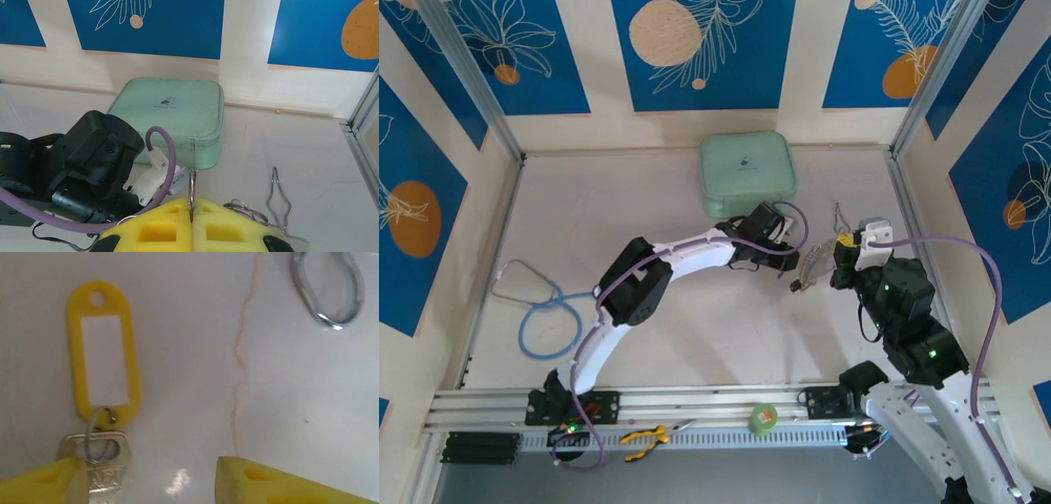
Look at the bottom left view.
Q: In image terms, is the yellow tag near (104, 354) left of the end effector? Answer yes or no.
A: Yes
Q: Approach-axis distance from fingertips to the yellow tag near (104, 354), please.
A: About 41mm.
